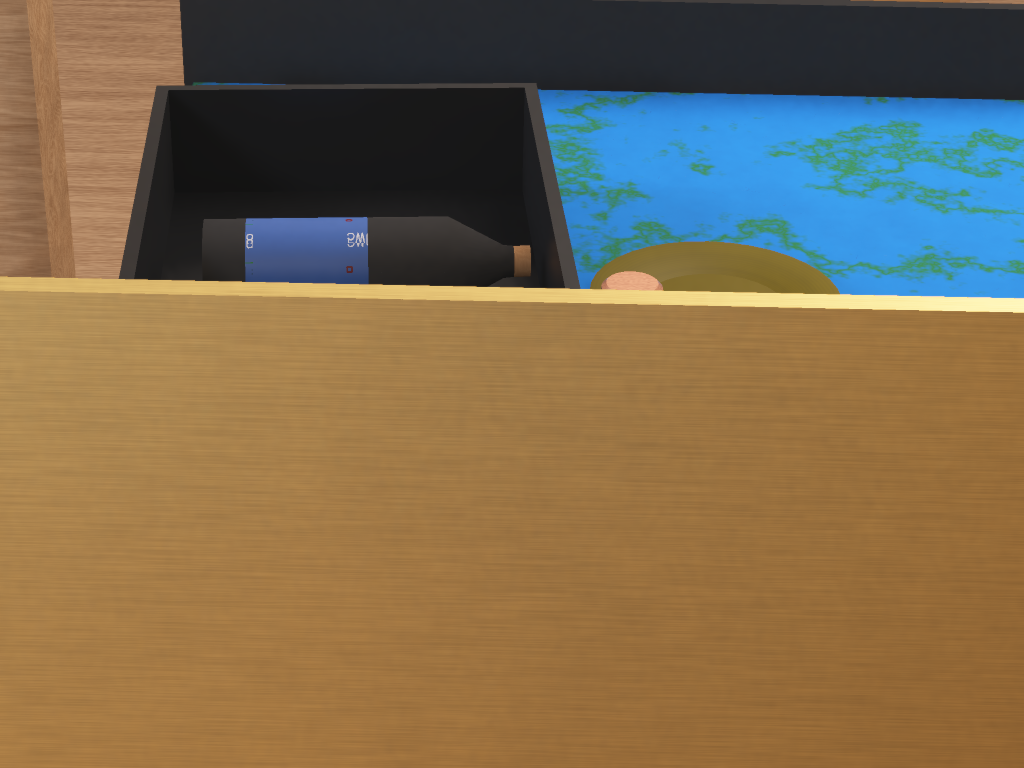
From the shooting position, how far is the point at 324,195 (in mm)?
2357

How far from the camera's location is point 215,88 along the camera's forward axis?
90.78 inches

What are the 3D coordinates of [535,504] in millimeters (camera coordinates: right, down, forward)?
(16, 80, 1470)

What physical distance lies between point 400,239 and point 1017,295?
0.619m

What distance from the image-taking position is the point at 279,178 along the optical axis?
2356 mm

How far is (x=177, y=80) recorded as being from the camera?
468.2 cm

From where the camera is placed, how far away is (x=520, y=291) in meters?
1.409

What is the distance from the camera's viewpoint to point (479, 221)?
2307 millimetres

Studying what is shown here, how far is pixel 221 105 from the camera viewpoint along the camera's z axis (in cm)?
231.2

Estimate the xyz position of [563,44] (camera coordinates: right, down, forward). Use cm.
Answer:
(6.1, -40.4, 262.0)

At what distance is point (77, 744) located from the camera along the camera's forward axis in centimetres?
157.1

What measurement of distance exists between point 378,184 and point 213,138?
182 mm

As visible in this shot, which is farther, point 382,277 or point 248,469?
point 382,277

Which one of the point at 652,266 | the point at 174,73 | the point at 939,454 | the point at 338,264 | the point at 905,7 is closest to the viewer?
the point at 939,454

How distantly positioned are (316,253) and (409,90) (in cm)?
32.2

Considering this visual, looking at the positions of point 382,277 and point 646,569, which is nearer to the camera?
point 646,569

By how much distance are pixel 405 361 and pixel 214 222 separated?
2.339 ft
